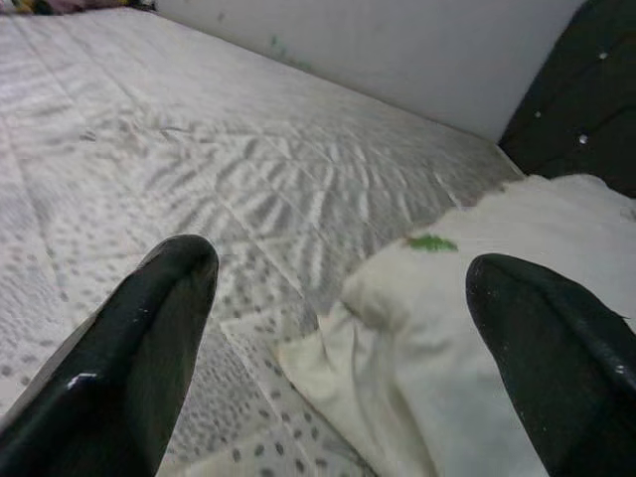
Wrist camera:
shallower of the point at <285, 249> and the point at <553, 239>:
the point at <553, 239>
farther from camera (the point at <556, 344> vs the small green leaf @ <431, 242>):
the small green leaf @ <431, 242>
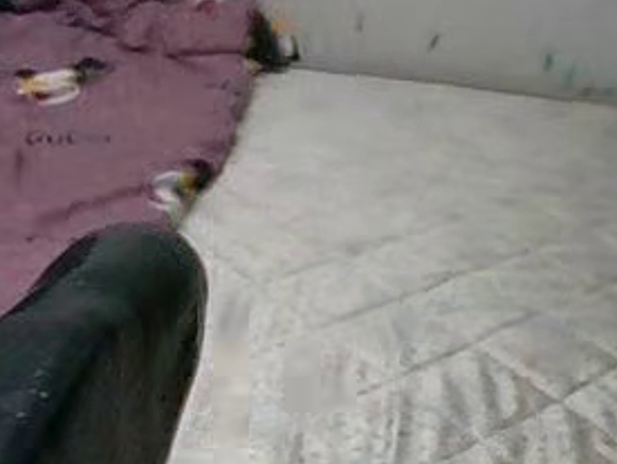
shallower of the point at <19, 63> and the point at <364, 263>:
the point at <364, 263>
farther from camera (the point at <304, 54> vs the point at <499, 366>):
the point at <304, 54>
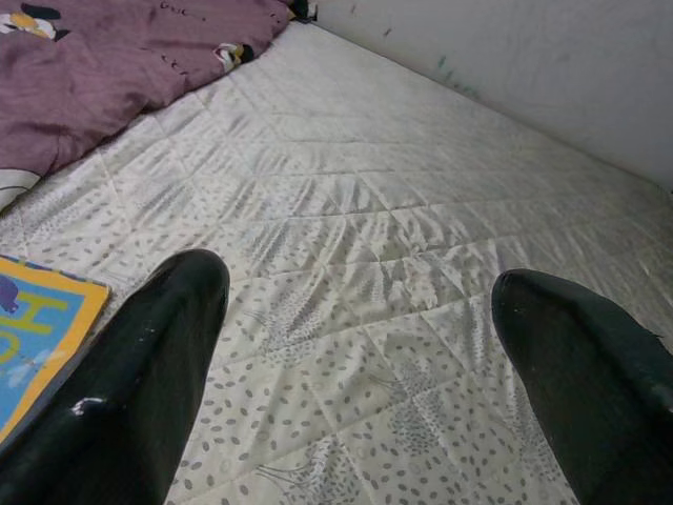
shallower of the point at <482, 409> and the purple blanket @ <117, 74>:
the point at <482, 409>
farther from camera (the point at <392, 214> vs the point at <548, 479>):
the point at <392, 214>
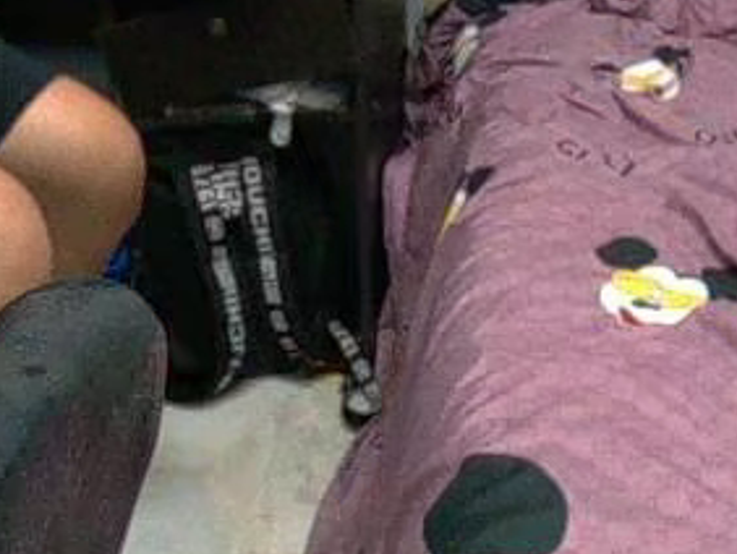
shallower of the point at <476, 71> and the blanket @ <636, 341>:
the blanket @ <636, 341>
farther from camera (the point at <343, 469> vs the point at <61, 380>):
the point at <343, 469>
